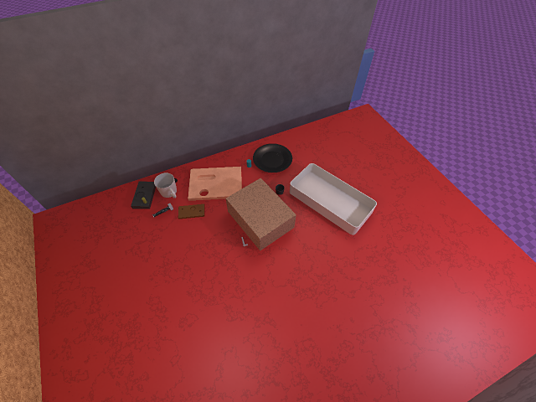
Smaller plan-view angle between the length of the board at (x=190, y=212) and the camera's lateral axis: 7 degrees
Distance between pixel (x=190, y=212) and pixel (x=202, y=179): 15.9 cm
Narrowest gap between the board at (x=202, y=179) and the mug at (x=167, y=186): 4.2 cm
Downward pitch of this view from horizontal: 55 degrees
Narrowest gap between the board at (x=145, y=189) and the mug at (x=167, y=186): 2.0 cm
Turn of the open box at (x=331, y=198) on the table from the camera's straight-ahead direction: 50 degrees
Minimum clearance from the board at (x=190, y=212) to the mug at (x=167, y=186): 3.4 cm
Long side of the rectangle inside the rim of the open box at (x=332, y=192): 29.0 cm
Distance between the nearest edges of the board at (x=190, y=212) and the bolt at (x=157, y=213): 1.7 cm
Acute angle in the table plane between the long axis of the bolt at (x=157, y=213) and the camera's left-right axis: 36 degrees
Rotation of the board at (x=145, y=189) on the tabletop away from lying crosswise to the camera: 90 degrees
